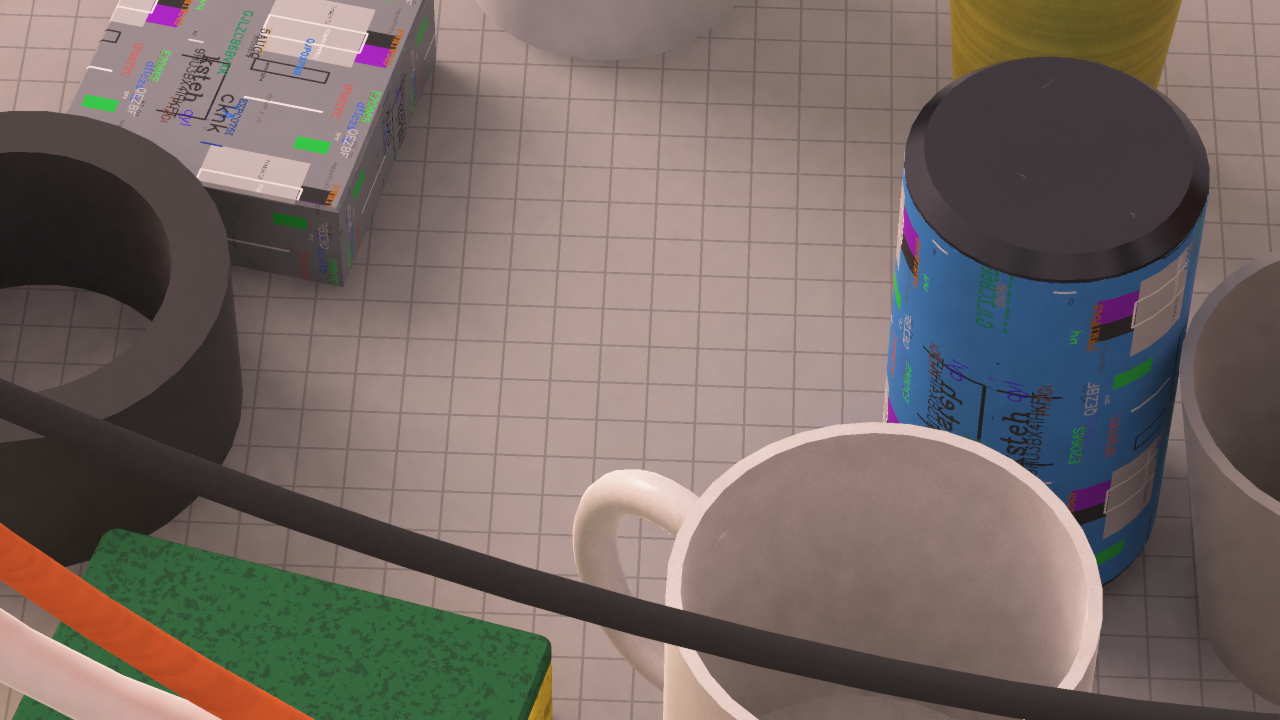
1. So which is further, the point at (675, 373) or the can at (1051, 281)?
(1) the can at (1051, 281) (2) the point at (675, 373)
(2) the point at (675, 373)
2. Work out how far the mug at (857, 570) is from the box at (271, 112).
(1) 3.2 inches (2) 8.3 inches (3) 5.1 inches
(2) 8.3 inches
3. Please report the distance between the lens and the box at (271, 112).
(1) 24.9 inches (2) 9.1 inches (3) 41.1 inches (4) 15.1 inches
(3) 41.1 inches
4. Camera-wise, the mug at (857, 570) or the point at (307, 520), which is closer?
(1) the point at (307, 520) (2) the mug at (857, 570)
(1) the point at (307, 520)
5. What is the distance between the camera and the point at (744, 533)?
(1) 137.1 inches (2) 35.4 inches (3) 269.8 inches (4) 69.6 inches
(2) 35.4 inches
